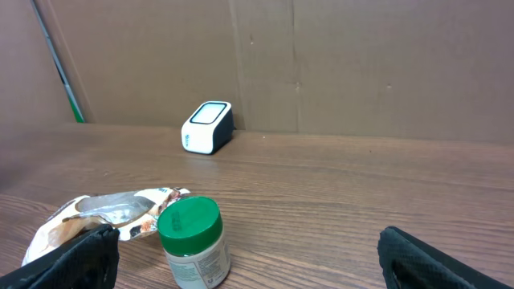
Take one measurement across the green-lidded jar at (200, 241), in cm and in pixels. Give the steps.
Physical span ≈ 6.0 cm
Endpoints: (165, 251), (224, 236)
Span in the image = √((224 - 165)² + (251 - 236)²) = 61 px
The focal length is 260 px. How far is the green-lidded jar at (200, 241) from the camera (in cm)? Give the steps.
Depth = focal length × physical span / span in the image = 260 × 6.0 / 61 = 25.6 cm
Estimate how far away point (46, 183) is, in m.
0.552
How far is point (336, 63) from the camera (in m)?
0.552
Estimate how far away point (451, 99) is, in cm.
50.4
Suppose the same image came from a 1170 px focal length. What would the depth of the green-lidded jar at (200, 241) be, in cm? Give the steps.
Depth = focal length × physical span / span in the image = 1170 × 6.0 / 61 = 115.1 cm
